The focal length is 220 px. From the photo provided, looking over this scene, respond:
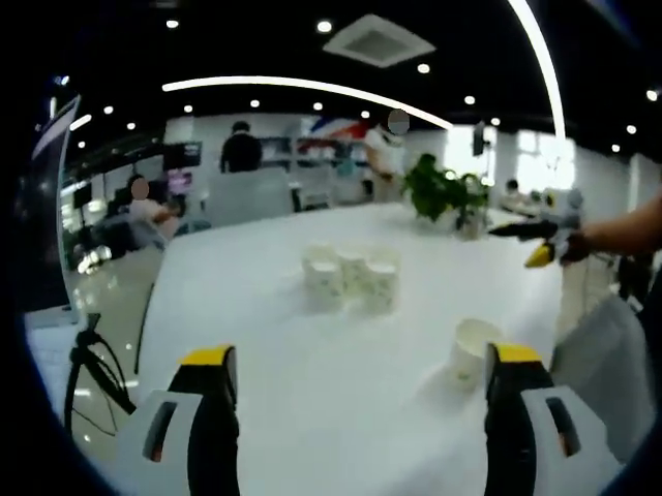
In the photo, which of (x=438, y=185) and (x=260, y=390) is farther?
(x=438, y=185)

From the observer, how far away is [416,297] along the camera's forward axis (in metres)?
0.451

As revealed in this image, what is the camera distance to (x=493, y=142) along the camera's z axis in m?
4.225

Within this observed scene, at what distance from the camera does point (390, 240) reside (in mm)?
790

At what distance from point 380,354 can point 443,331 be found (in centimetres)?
12.6

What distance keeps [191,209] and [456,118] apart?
6.257 m

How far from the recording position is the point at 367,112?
5.553 m

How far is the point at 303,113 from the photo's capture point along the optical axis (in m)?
4.644

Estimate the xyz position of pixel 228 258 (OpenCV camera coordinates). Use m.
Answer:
(-0.388, 0.015, 0.604)

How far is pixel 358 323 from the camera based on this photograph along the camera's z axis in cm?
36.9

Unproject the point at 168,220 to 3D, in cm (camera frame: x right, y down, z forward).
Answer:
(-168.6, -30.3, 145.8)

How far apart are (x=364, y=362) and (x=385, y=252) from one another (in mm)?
248

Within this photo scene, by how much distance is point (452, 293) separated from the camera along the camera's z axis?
459 millimetres

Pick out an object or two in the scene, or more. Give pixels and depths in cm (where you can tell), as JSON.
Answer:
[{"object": "white table", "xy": [310, 413], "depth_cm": 20.6}, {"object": "single paper cup", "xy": [474, 351]}, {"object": "potted plant", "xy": [447, 194], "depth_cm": 80.1}]

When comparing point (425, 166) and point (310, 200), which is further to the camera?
point (310, 200)

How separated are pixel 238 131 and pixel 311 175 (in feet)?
4.502

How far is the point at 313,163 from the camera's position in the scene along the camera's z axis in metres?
5.227

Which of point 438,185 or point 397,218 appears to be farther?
point 397,218
